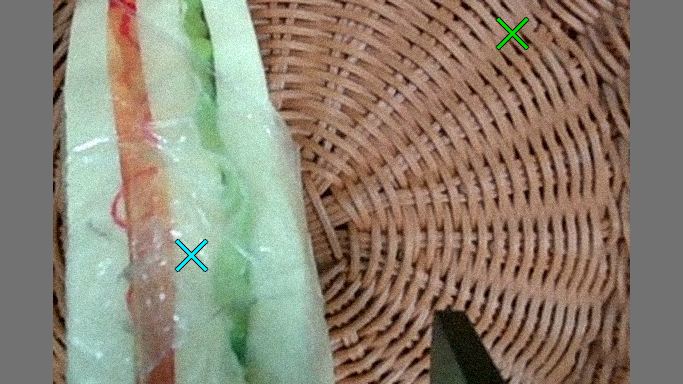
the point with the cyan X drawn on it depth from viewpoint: 130 mm.
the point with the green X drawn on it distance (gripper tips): 118 mm.
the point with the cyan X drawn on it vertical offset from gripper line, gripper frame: Up by 29 mm.
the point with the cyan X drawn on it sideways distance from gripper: Left by 7 mm.
